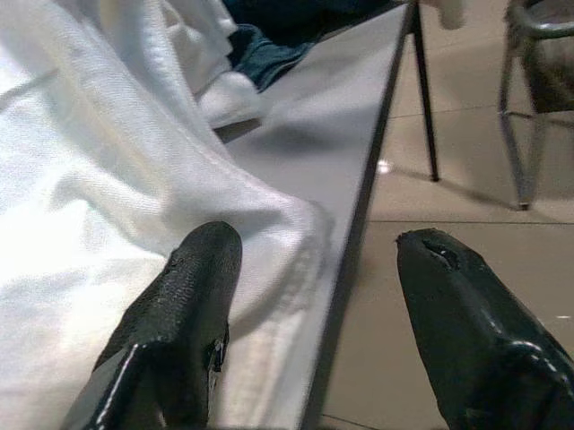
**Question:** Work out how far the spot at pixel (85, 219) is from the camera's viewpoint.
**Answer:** 12.1 cm

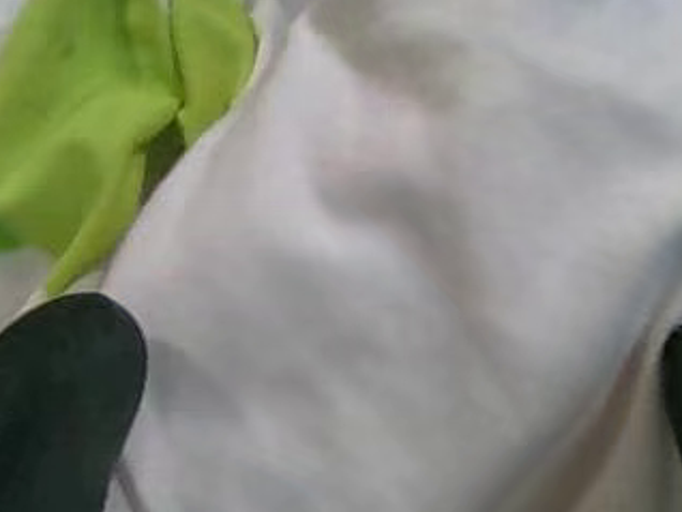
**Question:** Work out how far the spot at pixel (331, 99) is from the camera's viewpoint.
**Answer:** 11.7 cm

